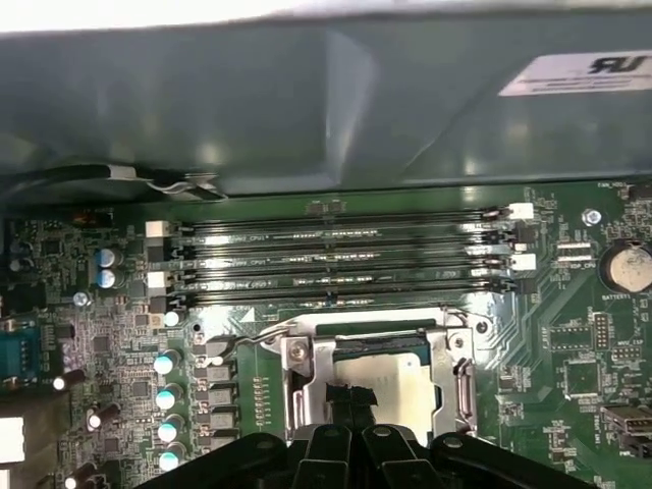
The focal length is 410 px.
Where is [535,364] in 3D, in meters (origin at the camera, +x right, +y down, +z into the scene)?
(0.096, 0.052, 0.182)

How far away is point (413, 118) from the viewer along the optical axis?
91 millimetres

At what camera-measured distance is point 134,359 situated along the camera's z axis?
180mm

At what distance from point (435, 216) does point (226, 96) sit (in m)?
0.119

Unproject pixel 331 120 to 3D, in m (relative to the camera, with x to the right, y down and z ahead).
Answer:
(0.002, -0.031, 0.097)

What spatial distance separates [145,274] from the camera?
0.591 ft

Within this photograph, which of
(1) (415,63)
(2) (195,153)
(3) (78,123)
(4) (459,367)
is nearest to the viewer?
(1) (415,63)

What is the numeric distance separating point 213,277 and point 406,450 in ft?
0.362

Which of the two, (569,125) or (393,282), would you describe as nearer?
(569,125)

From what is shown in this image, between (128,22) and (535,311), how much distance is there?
18.6 cm

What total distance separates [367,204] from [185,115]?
101 mm

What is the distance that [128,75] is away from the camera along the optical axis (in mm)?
72

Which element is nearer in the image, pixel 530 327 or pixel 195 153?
pixel 195 153

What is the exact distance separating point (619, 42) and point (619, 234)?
0.154 metres

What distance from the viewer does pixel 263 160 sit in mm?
138

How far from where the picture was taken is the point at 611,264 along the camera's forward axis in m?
0.176

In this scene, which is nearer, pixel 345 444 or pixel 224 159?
pixel 345 444

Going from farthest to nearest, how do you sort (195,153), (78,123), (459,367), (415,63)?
(459,367) > (195,153) > (78,123) > (415,63)

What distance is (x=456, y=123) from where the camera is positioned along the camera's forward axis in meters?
0.096

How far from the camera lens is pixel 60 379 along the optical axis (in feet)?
0.549

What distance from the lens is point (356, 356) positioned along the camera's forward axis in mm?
173

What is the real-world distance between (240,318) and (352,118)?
4.57 inches

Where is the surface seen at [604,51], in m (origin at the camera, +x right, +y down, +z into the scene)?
(0.044, -0.031, 0.063)
